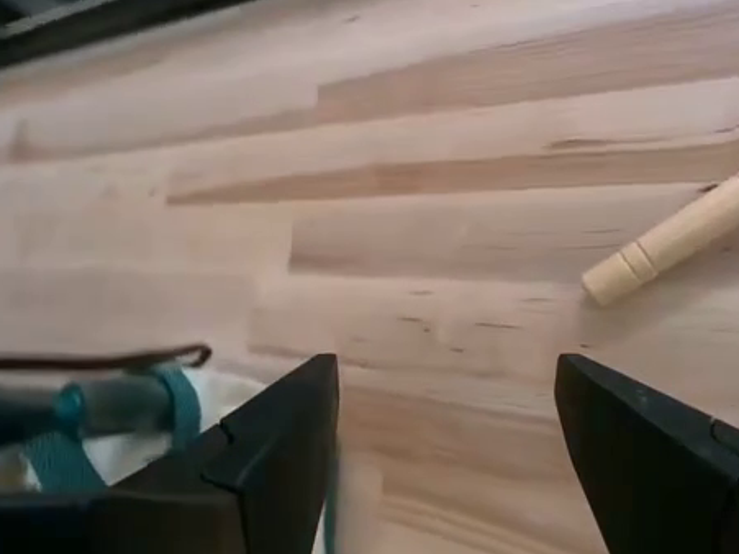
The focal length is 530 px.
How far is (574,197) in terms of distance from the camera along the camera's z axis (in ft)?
0.767

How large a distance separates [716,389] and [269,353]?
220 millimetres

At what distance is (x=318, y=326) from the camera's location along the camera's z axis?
0.957 feet

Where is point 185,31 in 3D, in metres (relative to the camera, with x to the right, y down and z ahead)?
(-0.131, -0.176, 0.391)

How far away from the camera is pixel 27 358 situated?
421 millimetres

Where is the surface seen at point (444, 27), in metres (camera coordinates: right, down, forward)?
(0.041, -0.134, 0.282)

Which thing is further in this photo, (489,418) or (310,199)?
(310,199)

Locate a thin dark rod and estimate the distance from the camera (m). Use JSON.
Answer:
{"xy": [68, 359], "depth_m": 0.396}

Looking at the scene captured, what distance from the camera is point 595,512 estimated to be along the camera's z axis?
8.7 cm

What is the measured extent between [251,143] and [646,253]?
0.791 ft

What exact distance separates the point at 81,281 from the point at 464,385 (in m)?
0.305

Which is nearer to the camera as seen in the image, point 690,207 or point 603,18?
point 690,207

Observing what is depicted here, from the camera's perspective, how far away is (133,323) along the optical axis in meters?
0.368

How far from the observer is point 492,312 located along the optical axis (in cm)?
24.4

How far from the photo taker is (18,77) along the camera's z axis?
19.70 inches

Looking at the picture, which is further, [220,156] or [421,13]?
[220,156]

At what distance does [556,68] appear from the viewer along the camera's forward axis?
0.248 metres

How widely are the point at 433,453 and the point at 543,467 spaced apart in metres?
0.051
